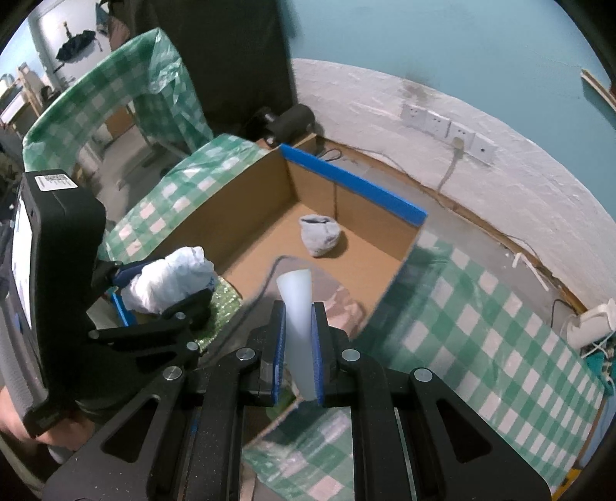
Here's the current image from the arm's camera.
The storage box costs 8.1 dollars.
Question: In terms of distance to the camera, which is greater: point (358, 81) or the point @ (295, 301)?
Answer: Comparing how far point (358, 81) and the point @ (295, 301) are from the camera, the farther is point (358, 81).

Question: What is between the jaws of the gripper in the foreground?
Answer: A smooth, white, elongated object

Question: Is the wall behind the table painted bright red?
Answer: No, the wall is light blue and white.

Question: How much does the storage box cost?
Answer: 8.1 dollars

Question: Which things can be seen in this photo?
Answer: Cardboard box, cloth items, checked tablecloth, wall sockets, gripper, white object

